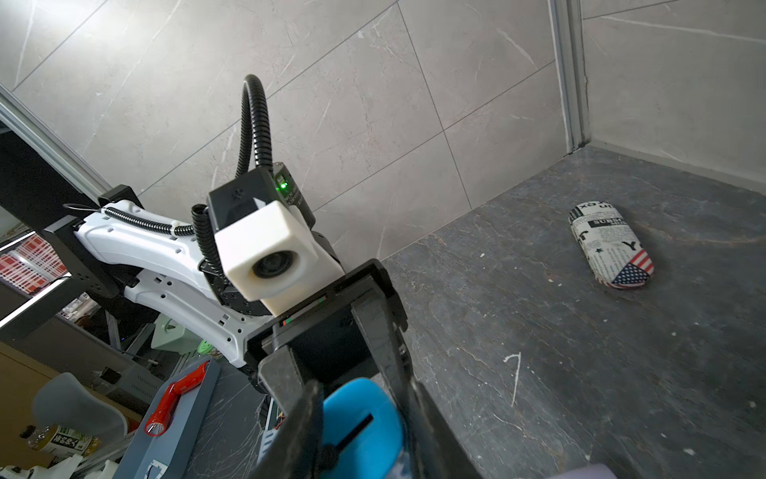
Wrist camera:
**How long is the printed case at 609,245, measured along its longest visible side?**
5.9 inches.

**How far back from the lens is the printed case at 609,245?**
14.6 inches.

